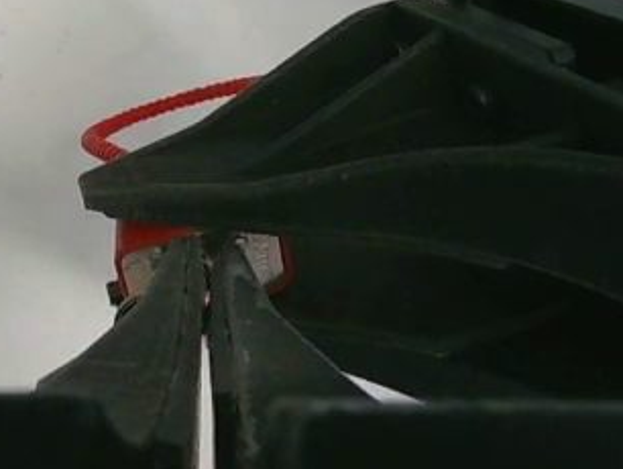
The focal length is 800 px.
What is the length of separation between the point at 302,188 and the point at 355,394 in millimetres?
59

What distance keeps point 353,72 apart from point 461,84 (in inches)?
1.08

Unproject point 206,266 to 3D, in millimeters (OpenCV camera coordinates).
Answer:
(-18, 5, 133)

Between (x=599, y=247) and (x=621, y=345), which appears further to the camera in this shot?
(x=621, y=345)

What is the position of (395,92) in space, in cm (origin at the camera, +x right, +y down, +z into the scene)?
(1.6, -2.7, 15.3)

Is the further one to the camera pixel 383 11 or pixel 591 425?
pixel 383 11

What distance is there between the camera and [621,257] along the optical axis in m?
0.111

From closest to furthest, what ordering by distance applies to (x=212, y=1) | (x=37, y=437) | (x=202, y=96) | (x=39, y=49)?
1. (x=37, y=437)
2. (x=39, y=49)
3. (x=202, y=96)
4. (x=212, y=1)

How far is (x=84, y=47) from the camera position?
0.289m

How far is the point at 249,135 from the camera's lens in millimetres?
164

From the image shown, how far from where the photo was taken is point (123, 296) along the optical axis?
0.157 metres

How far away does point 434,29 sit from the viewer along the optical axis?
15.4 cm

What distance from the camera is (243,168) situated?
0.151 metres

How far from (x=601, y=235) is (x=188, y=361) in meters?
0.058

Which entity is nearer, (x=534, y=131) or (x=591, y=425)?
(x=591, y=425)

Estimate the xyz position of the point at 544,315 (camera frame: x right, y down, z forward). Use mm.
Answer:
(40, 14, 147)

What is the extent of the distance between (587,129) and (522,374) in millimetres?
41

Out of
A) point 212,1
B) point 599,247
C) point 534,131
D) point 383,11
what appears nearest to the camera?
point 599,247

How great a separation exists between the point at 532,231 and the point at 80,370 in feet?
0.221

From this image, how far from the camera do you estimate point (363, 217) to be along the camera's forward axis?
0.134 m

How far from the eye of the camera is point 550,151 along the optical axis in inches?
4.49

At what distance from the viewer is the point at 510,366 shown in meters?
0.139

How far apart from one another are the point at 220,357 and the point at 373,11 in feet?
0.330
